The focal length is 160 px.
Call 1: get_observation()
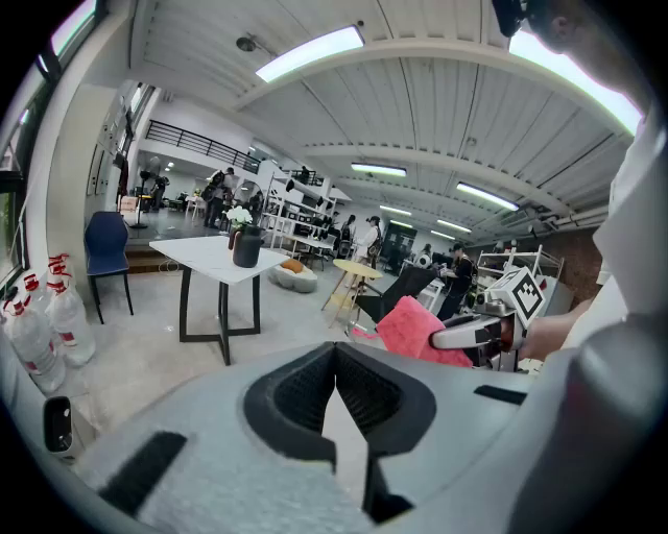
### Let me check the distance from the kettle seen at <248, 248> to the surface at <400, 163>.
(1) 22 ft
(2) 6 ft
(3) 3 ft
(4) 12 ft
4

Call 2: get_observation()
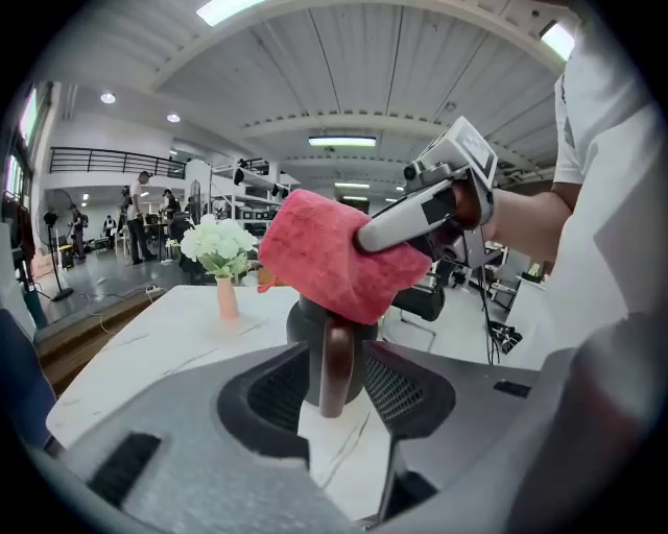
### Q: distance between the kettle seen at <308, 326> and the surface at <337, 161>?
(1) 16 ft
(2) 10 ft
1

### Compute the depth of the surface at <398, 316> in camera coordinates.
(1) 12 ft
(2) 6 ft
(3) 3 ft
2

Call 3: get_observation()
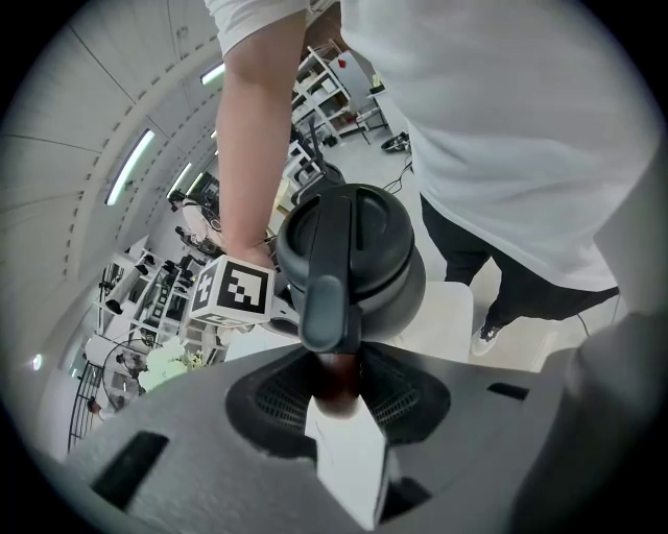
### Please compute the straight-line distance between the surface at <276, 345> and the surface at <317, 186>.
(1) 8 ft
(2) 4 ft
2

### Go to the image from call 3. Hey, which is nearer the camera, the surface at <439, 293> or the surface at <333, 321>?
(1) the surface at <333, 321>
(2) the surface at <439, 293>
1

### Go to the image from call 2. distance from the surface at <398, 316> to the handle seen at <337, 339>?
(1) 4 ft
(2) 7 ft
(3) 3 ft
2

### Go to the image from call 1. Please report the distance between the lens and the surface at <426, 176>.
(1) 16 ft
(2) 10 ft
2

